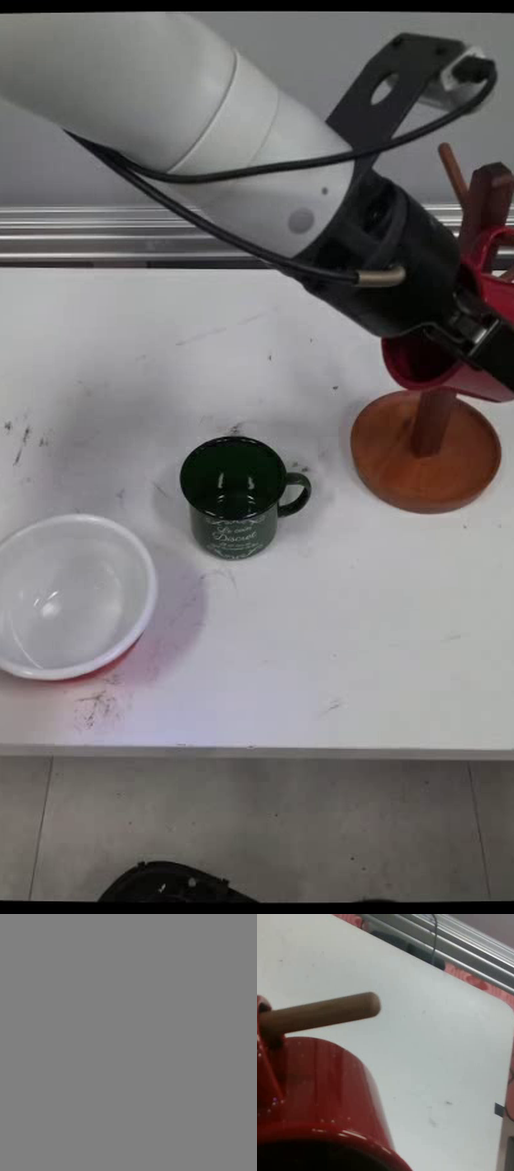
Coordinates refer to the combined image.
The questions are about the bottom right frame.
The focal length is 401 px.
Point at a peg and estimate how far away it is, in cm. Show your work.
Pixel: (323, 1012)
Endpoints: (260, 1027), (379, 1001)
Size in the image = √((379 − 260)² + (1027 − 1001)²) = 122 px
Real size ≈ 4.4 cm
Distance = focal length × real size / size in the image = 401 × 4.4 / 122 = 14.5 cm
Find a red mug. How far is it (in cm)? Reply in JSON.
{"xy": [313, 1113], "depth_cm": 14.1}
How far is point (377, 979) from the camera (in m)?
0.596
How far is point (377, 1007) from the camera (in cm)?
13.4
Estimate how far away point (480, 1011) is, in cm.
62.7
